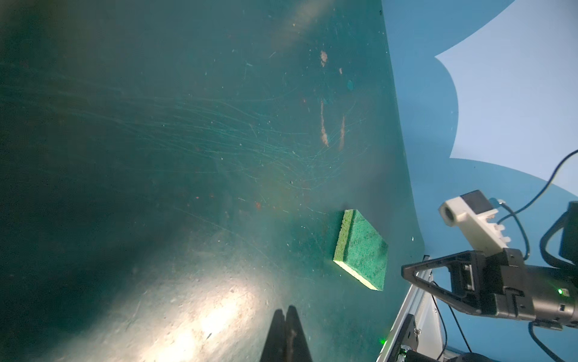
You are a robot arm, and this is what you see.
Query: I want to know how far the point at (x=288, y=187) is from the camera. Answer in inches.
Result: about 8.2 in
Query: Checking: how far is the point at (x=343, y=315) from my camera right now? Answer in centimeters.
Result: about 26.4 cm
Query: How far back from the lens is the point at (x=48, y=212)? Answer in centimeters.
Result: about 9.7 cm
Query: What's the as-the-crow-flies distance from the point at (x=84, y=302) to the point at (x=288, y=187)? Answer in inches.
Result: about 6.4 in
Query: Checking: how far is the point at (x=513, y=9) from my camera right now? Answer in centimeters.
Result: about 37.3 cm
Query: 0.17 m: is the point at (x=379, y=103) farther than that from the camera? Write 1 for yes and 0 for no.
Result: 1
